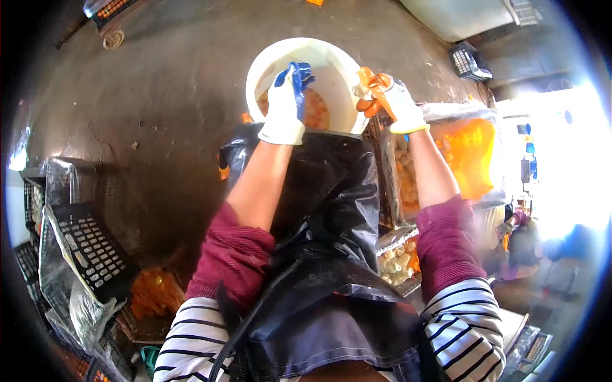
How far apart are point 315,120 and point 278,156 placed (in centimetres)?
48.1

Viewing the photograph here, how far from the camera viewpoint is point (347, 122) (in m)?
0.689

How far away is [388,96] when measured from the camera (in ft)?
0.988

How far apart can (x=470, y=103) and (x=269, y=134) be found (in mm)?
1933

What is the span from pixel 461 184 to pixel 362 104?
60.7 centimetres

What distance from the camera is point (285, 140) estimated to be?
282 mm

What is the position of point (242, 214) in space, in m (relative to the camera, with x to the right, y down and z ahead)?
(-0.088, 0.039, 0.256)

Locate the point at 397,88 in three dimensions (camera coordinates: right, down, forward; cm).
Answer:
(15.9, -17.1, 28.9)

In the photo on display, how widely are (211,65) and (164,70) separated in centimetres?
25.0

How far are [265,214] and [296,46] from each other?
1.472ft

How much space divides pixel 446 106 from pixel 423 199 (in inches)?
17.02

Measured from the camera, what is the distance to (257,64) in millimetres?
394

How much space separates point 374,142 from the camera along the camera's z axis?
0.635 m

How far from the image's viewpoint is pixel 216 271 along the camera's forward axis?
0.190m

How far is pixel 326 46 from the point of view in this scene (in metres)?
0.436

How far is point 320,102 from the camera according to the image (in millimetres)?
714

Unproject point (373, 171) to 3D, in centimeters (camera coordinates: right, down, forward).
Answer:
(12.8, -2.9, 36.7)

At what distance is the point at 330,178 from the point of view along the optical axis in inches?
13.42
